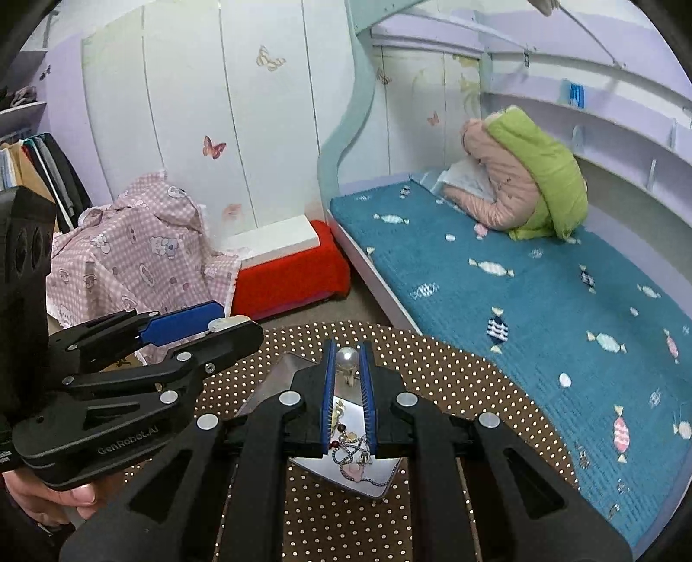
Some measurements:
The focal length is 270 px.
nearest to cam (the spot at <497, 92>|the spot at <417, 305>): spot at <417, 305>
depth to the spot at <251, 298> (centimeters): 119
the spot at <378, 91> z-depth (centimeters): 114
lens-to-spot at <560, 212> distance (centimeters): 80
the spot at <427, 125> depth (centimeters): 132
